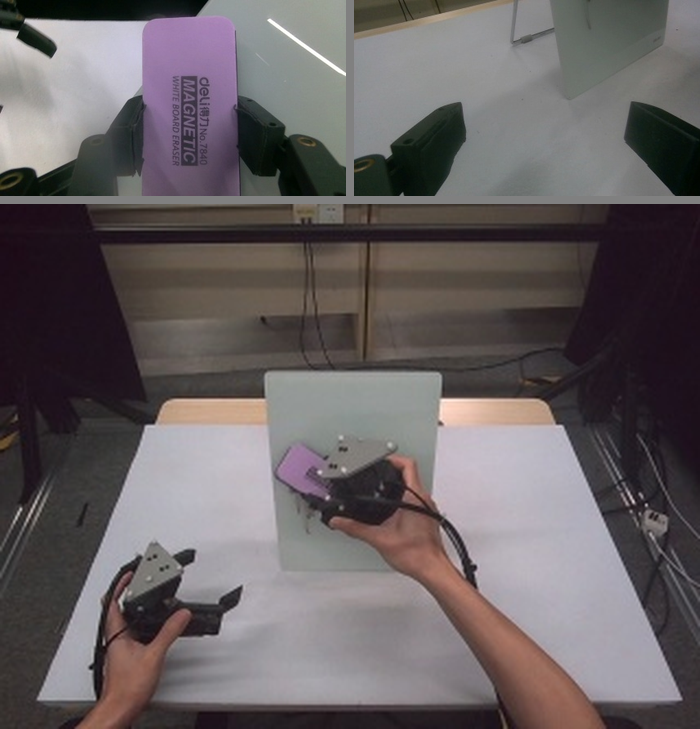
Q1. Of pixel (257, 86) and the purple whiteboard eraser at pixel (189, 101), which one is farther from the camera?
A1. pixel (257, 86)

Q2. Please give distance of pixel (257, 86) from the purple whiteboard eraser at pixel (189, 101). I need it in centimetres. Just the number.
A2. 6.7

Q3. For the log: distance between pixel (112, 73) and pixel (131, 76), in centimetres? Just the number.
A3. 3.5

Q4. Depth to pixel (96, 29), please. I need it in centimetres. Just the number.
A4. 38.1

Q5. what depth is pixel (89, 114) at
I need it in centimetres. Just the number.
A5. 26.0

Q6. Give me the direct distance from pixel (96, 29) to pixel (223, 161). I need it in centimetres. Just the number.
A6. 39.3

Q7. From this vantage point, how far off is pixel (131, 76), in centimetres? Just the number.
A7. 33.3

